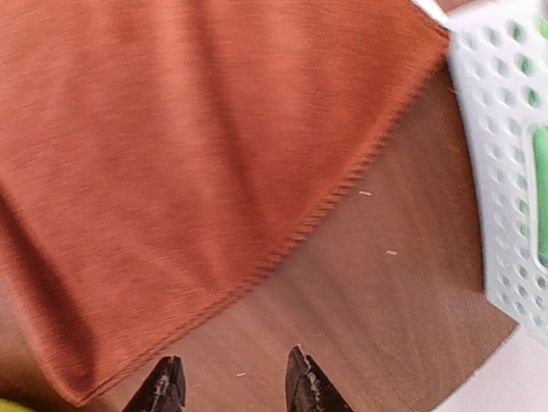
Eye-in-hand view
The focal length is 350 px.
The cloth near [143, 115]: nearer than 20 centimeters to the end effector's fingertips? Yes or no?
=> yes
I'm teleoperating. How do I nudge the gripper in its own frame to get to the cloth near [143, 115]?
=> 4.0 centimeters left; 5.8 centimeters up; 8.0 centimeters forward
